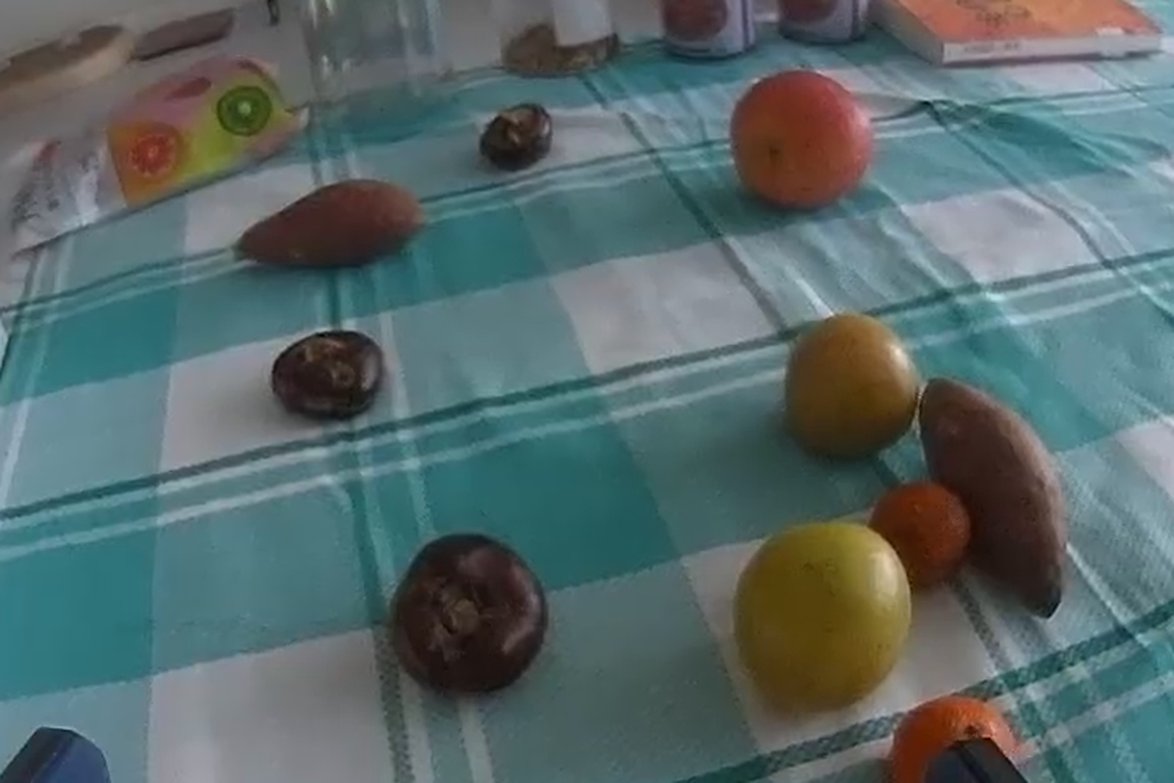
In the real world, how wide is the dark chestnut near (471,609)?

4.5 centimetres.

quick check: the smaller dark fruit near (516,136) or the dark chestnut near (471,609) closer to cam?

The dark chestnut.

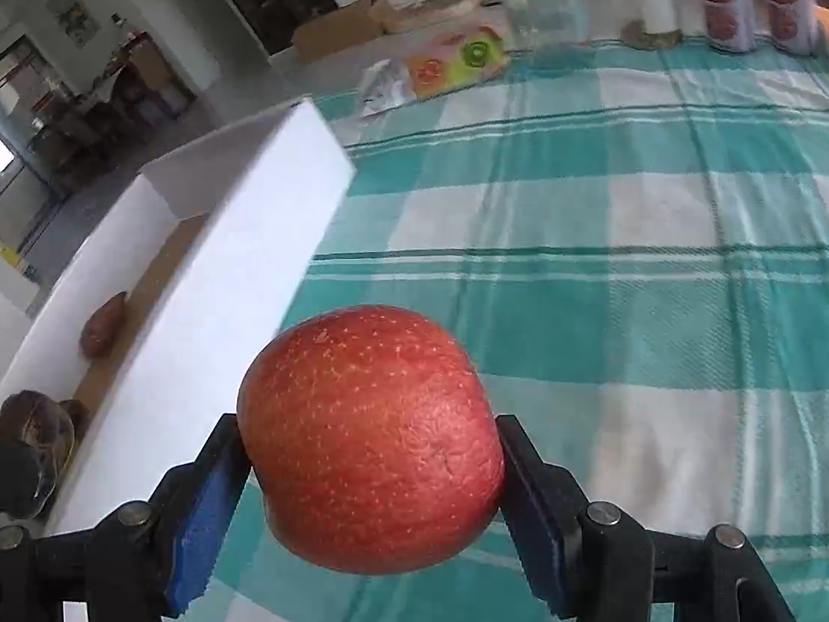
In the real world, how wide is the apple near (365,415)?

5.1 centimetres.

